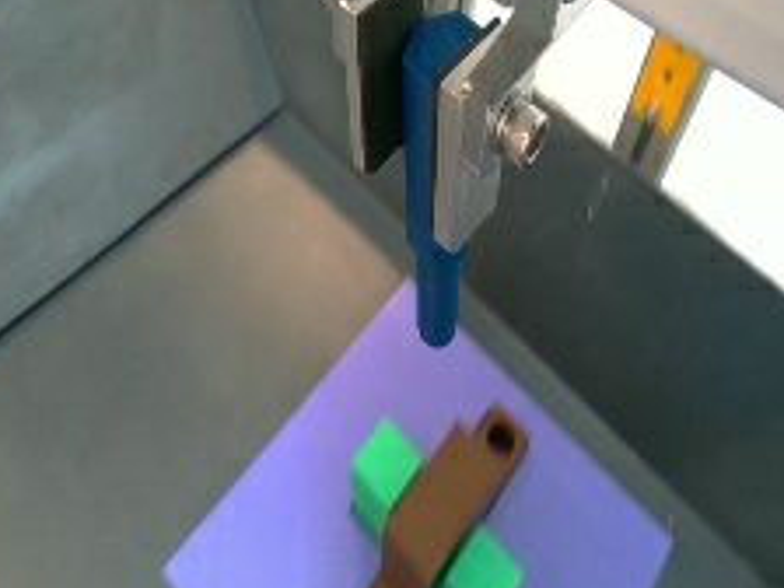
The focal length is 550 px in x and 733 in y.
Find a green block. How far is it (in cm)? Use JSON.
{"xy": [390, 460], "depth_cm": 31.1}
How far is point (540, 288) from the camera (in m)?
0.449
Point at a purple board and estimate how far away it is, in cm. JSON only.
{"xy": [278, 565], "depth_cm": 33.5}
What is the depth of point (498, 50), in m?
0.117
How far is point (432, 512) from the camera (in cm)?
27.4
